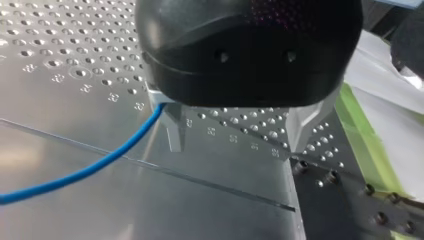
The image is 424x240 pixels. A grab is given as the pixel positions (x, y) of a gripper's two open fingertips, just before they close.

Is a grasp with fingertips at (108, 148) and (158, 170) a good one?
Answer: Yes

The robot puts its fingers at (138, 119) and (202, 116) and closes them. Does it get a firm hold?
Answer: No

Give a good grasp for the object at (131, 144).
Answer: [[136, 110], [139, 183]]

